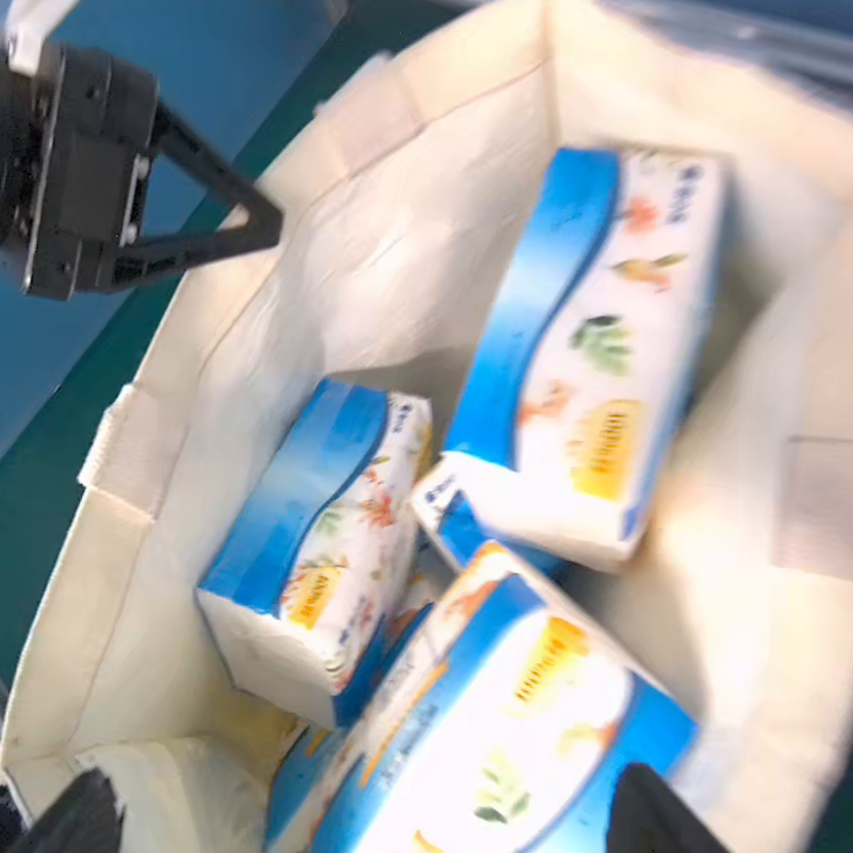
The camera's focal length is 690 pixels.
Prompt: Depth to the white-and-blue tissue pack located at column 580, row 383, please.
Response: 25.5 cm

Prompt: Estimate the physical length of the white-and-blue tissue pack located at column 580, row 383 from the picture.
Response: 15.9 cm

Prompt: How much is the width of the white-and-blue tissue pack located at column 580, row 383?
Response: 7.7 cm

